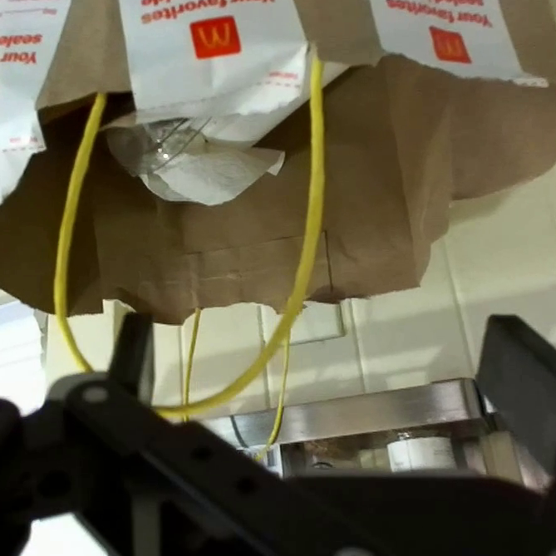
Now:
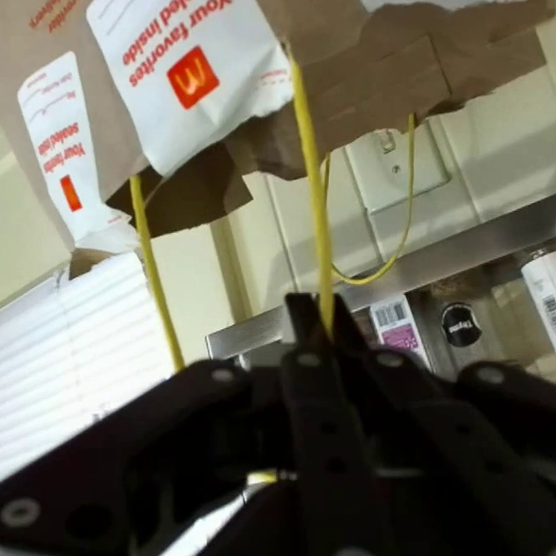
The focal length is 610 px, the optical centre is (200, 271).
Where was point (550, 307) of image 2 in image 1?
hidden
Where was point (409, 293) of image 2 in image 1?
[284, 445]
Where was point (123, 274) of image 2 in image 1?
[19, 340]
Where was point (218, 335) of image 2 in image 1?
hidden
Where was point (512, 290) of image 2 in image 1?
[378, 457]
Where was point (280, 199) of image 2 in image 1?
hidden
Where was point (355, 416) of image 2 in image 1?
on the gripper
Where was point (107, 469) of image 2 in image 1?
on the gripper
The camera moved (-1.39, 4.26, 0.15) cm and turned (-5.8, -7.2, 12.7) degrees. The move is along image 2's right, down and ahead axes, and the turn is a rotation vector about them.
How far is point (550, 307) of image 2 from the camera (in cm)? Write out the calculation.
In image 1: hidden, so can't triangulate
Depth ~ 37.5 cm
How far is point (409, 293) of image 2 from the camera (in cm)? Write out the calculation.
In image 1: (284, 445)
Lens distortion: small
Without the rotation = (284, 445) rotated by (5.8, 7.2, -12.7) degrees = (391, 353)
Disparity in y = 353 - 293 = 60 px
Pixels from centre = 353 - 271 = 82 px
Depth = (focal length * move down - pixels from centre * move ahead) / disparity = (610 * 4.26 - 82 * 0.15) / 60 = (2598.6 - 12.3) / 60 = 2586.3 / 60 = 43.1 cm
